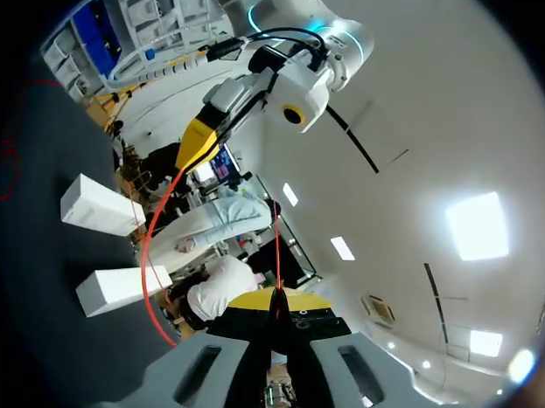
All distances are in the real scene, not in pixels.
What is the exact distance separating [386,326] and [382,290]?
146.0 centimetres

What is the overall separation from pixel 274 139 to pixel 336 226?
2412mm

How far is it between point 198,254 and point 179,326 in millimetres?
1019

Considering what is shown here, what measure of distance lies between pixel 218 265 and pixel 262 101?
5.144 ft

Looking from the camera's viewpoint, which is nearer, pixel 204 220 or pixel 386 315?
pixel 204 220

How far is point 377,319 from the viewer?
3.297 meters

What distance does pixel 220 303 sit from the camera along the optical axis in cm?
127.5

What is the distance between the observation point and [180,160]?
0.157 metres

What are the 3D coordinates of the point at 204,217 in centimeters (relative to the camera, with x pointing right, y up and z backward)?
(-45.0, -8.4, -115.8)

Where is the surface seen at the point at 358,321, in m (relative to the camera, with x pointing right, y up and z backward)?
(2.371, -3.268, -3.979)

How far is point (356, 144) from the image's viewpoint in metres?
1.895

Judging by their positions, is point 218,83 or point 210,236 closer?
point 210,236

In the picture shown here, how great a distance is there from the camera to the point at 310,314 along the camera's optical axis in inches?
2.67

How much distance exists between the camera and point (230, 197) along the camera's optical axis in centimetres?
127.5

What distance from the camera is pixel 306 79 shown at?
0.503 ft

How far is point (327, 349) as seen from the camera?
0.044 metres

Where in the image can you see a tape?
[276,250]

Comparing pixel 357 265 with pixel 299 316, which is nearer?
pixel 299 316
